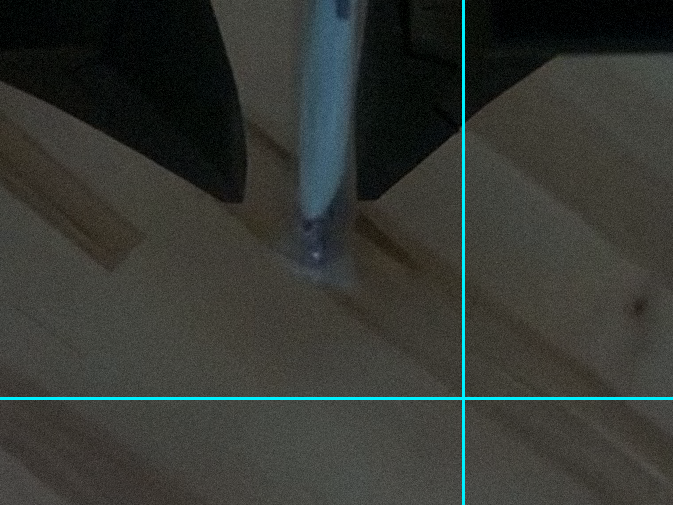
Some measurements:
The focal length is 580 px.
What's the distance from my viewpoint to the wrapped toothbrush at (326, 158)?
about 14.2cm
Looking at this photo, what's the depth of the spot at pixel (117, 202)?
about 13.8cm
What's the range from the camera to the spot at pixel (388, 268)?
about 14.4cm
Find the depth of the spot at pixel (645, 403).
about 14.6cm
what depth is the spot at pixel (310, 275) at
about 14.1cm
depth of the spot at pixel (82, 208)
about 13.6cm
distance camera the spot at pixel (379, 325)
about 14.1cm
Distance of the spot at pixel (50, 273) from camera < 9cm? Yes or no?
no
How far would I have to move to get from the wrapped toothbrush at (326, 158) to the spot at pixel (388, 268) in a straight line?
about 3.1cm
